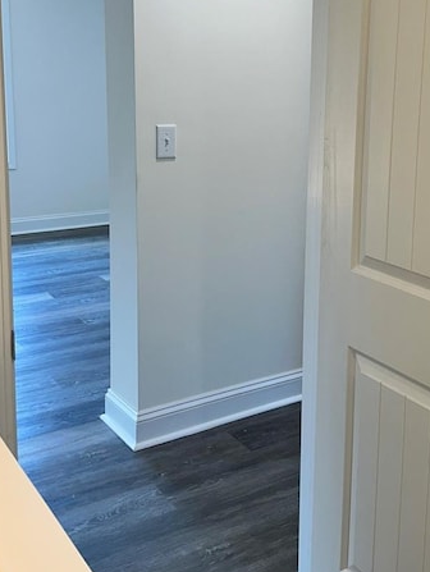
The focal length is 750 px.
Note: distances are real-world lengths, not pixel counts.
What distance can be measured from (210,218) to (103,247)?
3.14 meters

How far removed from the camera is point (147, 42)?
2.55 meters

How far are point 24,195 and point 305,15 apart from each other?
12.3 feet

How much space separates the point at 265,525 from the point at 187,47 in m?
1.63

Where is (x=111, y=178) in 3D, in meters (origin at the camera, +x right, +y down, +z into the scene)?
(-0.39, -0.41, 2.87)

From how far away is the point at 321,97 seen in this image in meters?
1.71

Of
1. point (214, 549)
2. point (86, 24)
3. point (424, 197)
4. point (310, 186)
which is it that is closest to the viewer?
point (424, 197)

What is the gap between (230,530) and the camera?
2480 millimetres

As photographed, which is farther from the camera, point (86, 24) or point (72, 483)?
point (86, 24)

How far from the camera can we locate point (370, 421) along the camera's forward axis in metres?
1.66

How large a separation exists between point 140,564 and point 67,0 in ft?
15.5

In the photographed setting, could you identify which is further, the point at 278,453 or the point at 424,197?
the point at 278,453

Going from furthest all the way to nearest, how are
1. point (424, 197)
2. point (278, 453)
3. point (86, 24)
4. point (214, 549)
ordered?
1. point (86, 24)
2. point (278, 453)
3. point (214, 549)
4. point (424, 197)

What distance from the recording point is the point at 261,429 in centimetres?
312

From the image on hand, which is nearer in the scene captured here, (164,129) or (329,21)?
(329,21)

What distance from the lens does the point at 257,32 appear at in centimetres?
278

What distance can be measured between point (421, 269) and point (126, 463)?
5.69ft

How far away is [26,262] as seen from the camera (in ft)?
17.9

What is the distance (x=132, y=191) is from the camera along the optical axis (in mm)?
2714

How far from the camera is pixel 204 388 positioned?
121 inches

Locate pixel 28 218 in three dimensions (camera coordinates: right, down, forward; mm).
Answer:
(-1499, -559, 6192)

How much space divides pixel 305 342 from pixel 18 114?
458 centimetres

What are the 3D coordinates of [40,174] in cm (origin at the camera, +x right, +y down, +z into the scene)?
(-141, -91, 613)
